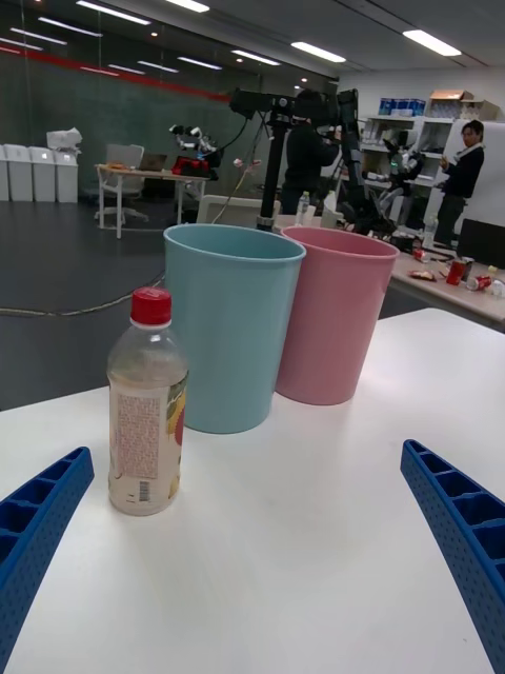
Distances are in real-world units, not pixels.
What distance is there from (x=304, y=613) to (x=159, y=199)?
694.5cm

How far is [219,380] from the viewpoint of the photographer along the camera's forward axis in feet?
1.537

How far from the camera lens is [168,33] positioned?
6285 millimetres

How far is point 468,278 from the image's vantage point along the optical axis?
190.0 centimetres

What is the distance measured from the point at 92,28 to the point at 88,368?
5891 mm

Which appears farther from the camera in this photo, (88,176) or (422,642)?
(88,176)

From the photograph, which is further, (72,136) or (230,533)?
(72,136)

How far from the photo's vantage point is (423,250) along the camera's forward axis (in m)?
2.390

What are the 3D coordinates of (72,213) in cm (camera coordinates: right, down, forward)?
(-243.8, -171.8, 560.3)

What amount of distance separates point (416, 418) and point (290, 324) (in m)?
0.227

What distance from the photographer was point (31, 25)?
5.303m

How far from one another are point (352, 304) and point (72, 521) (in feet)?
1.276

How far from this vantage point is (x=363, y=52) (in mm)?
6417

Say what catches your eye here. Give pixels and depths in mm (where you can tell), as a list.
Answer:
- small clear PET bottle [145,408]
- light blue bin [233,321]: 437 mm
- pink bin [332,313]: 528 mm

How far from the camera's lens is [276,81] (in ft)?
24.777

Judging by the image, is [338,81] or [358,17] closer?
[358,17]

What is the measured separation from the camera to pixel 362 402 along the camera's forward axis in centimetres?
61.4

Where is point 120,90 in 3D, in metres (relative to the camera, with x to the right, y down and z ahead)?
(-1.961, -3.750, 6.161)
